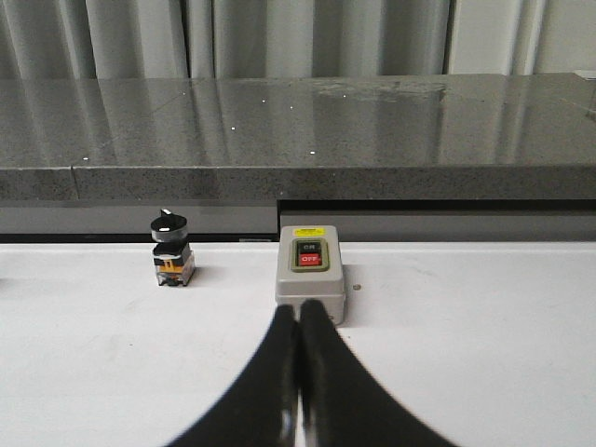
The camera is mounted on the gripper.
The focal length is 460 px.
Need to know the nearer one: the spot at (119,33) or the spot at (553,212). Answer in a sentence. Of the spot at (119,33) and the spot at (553,212), the shallower in depth is the spot at (553,212).
Compute the depth of the spot at (68,412) in camera coordinates. Answer in a sentence. The spot at (68,412) is at a depth of 323 millimetres.
Distance between the spot at (462,178) and the grey box at (310,282) please
Answer in a sentence. The straight-line distance between the spot at (462,178) and the grey box at (310,282) is 217 millimetres.
closer to camera: the spot at (462,178) or the grey box at (310,282)? Answer in a sentence. In the depth comparison of the spot at (462,178) and the grey box at (310,282), the closer one is the grey box at (310,282).
From where this photo was taken, how far away is the spot at (147,328)? Answer in a sentence. The camera is separated from the spot at (147,328) by 402 millimetres.
